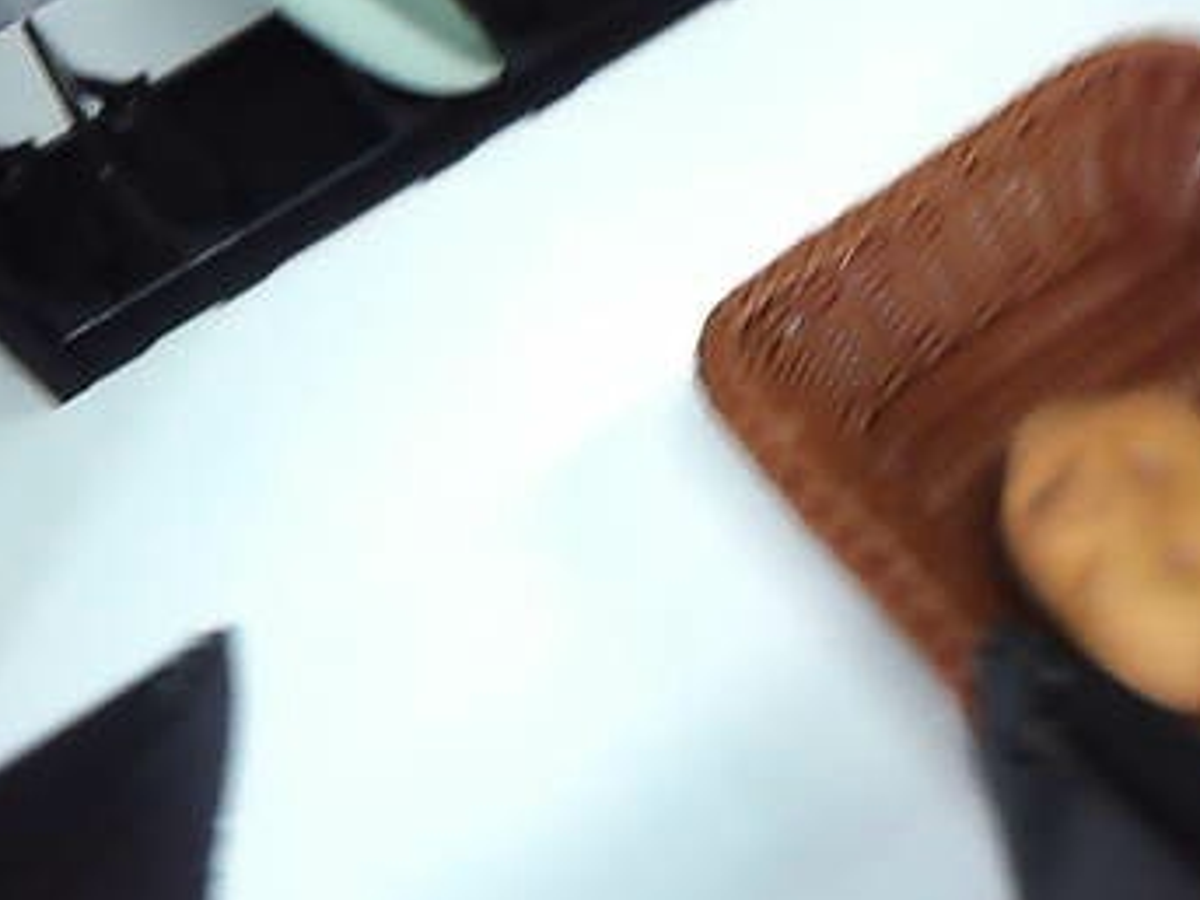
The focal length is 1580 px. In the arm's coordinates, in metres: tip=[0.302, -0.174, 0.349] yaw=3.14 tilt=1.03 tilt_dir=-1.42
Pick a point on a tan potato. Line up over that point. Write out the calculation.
Tan potato: pixel (1152, 530)
Spot straight below the gripper: below the image
Gap right in the image ≈ 0.075 m
Gap up in the image ≈ 0.149 m
Image right, in the arm's axes = (cos(yaw), sin(yaw)) = (cos(3.14), sin(3.14)) = (-1.000, 0.002)
Image up, in the arm's axes = (-sin(yaw), cos(yaw)) = (-0.002, -1.000)
Move = gap right * image right + gap up * image up = 0.075 * (-1.000, 0.002) + 0.149 * (-0.002, -1.000) = (-0.075, -0.149) m
Goal = tip + move = (0.302, -0.174) + (-0.075, -0.149) = (0.227, -0.323) m
Length of the move = sqrt((-0.075)^2 + (-0.149)^2) = 0.167 m
Already lined up (within 0.02 m)? 0.167 >= 0.02, so no
